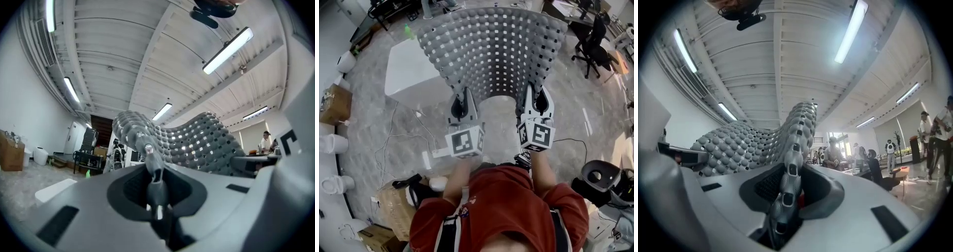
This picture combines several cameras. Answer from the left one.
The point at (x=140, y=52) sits 1.26m from the camera.
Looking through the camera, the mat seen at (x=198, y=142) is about 0.21m away.
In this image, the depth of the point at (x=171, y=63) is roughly 1.49m.
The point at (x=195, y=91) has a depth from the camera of 2.23m.
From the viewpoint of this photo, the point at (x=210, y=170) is 0.18m away.
